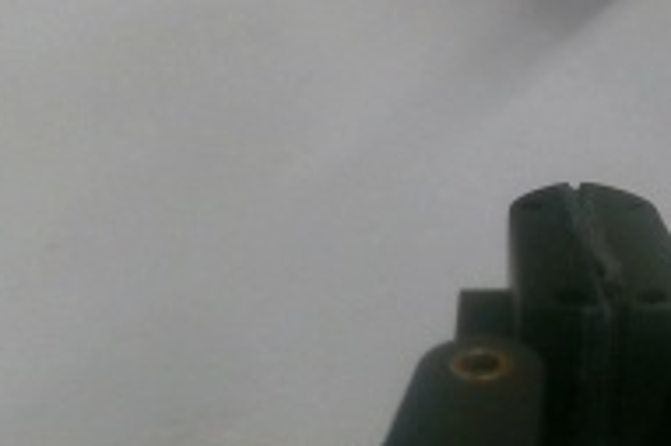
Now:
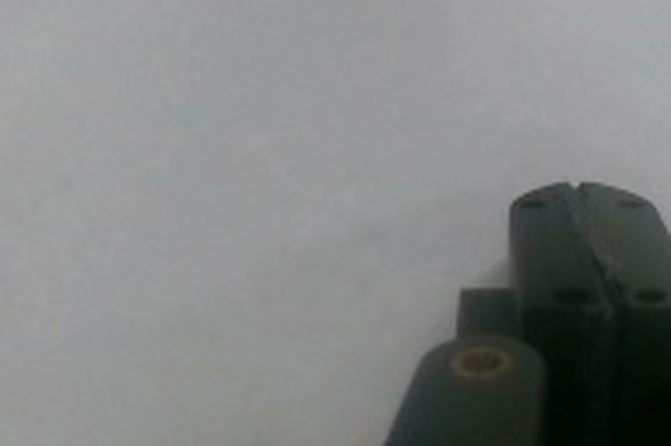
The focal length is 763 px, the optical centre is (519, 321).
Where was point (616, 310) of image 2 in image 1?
on the gripper
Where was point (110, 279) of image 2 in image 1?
out of view
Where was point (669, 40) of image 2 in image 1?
out of view
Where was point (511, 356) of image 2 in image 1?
on the gripper
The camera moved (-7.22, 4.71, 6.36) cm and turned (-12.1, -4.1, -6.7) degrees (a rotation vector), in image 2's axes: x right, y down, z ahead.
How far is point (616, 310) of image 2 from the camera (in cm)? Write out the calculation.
Same point in image 1: it moves with the camera, so can't triangulate
Depth by eye: about 8.2 cm
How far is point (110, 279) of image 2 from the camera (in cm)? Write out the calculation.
Same point in image 1: out of view, so can't triangulate
Depth by eye: about 10.5 cm
